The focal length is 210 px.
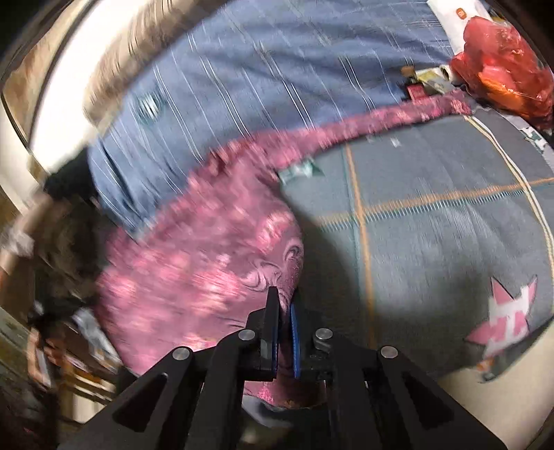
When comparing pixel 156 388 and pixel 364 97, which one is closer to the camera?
pixel 156 388

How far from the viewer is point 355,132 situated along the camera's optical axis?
0.328 meters

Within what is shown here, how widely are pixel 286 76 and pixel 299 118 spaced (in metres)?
0.111

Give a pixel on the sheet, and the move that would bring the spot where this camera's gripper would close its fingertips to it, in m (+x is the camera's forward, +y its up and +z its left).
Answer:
(364,127), offset (0.192, 0.226, -0.147)

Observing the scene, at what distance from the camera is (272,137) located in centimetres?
44.0

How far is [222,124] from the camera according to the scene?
46.0 centimetres

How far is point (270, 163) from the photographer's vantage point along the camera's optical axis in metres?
0.369

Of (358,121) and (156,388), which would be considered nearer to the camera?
(156,388)

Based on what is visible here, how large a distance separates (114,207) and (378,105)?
3.057ft

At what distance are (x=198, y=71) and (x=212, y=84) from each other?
0.066 metres

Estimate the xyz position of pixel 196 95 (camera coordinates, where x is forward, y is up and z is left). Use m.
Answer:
(0.427, 0.357, 0.215)

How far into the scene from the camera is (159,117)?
1.552 feet

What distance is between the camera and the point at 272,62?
0.363 metres

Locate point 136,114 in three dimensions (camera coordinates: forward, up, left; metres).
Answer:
(0.480, 0.385, 0.456)

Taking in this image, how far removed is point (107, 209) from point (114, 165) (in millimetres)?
191

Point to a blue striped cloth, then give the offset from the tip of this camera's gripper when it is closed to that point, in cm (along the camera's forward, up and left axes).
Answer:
(242,86), offset (27.6, 38.5, 9.0)

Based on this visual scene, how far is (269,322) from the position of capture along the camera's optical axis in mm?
87

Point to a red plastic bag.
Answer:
(501, 65)

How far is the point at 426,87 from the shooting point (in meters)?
0.301

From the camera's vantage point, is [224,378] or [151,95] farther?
[151,95]
